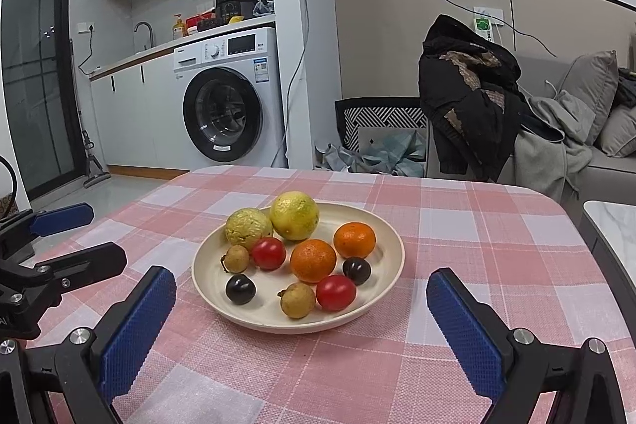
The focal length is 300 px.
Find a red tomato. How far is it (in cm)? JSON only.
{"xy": [335, 291], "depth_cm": 21.6}
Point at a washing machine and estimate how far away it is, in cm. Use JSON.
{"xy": [227, 78], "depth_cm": 136.8}
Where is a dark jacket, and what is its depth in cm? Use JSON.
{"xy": [473, 103], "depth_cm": 76.7}
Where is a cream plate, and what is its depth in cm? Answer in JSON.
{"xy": [263, 313], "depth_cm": 23.1}
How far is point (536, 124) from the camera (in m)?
0.80
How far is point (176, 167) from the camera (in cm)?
188.8
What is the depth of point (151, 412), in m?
0.14
